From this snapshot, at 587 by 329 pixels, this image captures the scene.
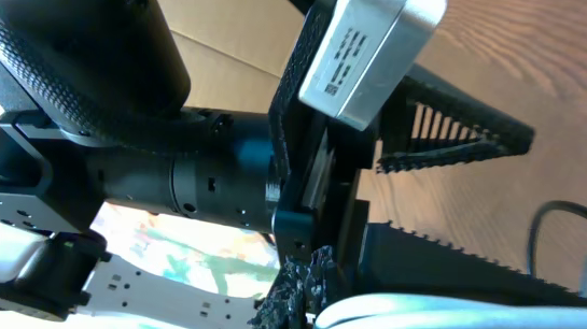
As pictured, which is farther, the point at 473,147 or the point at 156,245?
the point at 156,245

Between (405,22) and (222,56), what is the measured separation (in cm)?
81.9

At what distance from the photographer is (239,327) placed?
424mm

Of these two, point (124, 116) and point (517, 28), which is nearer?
point (124, 116)

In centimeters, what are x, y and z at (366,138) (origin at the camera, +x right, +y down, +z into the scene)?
(2.9, -1.0, 13.7)

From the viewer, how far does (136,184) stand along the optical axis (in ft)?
0.53

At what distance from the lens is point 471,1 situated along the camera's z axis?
560mm

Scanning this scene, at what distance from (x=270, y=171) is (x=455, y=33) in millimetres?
557

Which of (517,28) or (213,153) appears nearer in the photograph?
(213,153)

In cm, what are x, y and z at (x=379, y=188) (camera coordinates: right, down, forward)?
(15.3, 4.3, 62.0)

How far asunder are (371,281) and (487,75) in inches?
17.79

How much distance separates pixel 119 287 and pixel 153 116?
320mm

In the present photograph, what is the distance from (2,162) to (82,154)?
35 mm

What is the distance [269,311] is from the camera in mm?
70

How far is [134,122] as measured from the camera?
13.2cm

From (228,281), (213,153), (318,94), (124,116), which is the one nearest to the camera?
(318,94)

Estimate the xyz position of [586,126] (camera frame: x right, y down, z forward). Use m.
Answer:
(0.255, -0.033, 0.296)

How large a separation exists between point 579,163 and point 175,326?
0.43 meters

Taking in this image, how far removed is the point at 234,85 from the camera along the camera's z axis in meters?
0.88

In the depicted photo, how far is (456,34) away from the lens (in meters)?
0.56

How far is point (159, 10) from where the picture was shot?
0.13m

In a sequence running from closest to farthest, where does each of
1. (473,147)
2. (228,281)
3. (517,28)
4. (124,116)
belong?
(124,116) < (473,147) < (517,28) < (228,281)

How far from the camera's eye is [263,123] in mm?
153
